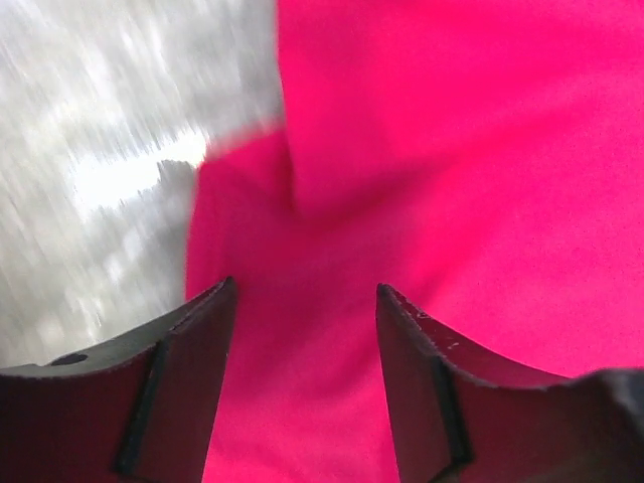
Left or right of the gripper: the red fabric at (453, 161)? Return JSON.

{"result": "right"}

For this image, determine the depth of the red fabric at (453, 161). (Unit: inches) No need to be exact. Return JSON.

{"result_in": 6}

